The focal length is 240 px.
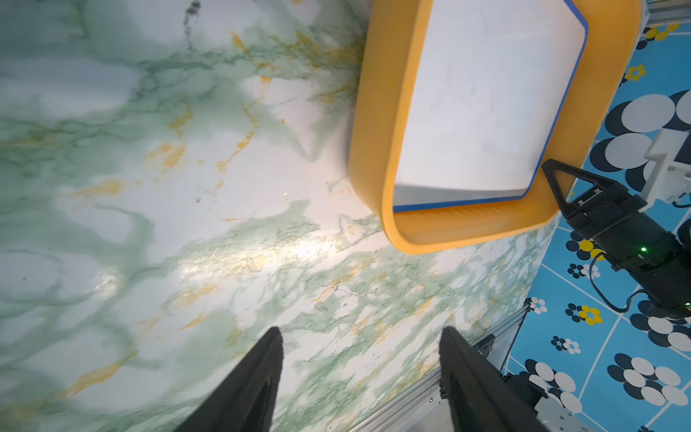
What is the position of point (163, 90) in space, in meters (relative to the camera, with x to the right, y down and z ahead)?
(-0.099, -0.054, 0.124)

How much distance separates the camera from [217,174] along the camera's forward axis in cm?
15.1

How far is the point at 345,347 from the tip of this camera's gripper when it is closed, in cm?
22.8

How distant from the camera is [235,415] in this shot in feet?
0.205

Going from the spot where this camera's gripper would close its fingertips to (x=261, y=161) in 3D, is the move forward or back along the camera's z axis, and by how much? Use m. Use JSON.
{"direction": "forward", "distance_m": 0.068}

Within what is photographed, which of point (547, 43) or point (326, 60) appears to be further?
point (547, 43)

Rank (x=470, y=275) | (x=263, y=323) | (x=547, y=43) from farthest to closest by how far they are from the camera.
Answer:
(x=470, y=275), (x=547, y=43), (x=263, y=323)

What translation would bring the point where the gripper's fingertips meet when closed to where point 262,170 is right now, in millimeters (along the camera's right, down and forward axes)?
(-64, -72, 70)

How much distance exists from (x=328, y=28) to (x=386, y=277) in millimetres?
238

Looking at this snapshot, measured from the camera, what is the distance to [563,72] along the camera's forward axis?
301 mm

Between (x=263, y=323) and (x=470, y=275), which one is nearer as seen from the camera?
(x=263, y=323)

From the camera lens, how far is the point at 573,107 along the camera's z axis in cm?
31.9

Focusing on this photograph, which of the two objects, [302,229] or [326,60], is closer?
[326,60]

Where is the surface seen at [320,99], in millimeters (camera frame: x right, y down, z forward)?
(-25, -70, 171)

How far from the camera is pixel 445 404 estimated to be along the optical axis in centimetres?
59.6

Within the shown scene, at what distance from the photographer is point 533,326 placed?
0.753m

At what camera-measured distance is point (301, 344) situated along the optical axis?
0.248 m

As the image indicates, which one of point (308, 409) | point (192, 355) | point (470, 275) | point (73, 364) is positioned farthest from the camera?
point (470, 275)

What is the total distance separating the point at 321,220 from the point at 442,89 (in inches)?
5.77

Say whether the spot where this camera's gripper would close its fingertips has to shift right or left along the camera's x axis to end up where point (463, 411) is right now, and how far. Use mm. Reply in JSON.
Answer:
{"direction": "right", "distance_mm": 35}

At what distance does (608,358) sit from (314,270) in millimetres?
859

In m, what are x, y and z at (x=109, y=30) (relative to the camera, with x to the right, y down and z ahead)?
(-0.110, -0.072, 0.107)

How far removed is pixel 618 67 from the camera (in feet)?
0.952

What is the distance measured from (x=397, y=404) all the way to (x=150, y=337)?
0.431 m

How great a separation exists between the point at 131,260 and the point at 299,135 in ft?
0.403

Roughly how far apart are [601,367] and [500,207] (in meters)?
0.685

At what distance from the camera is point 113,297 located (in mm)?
143
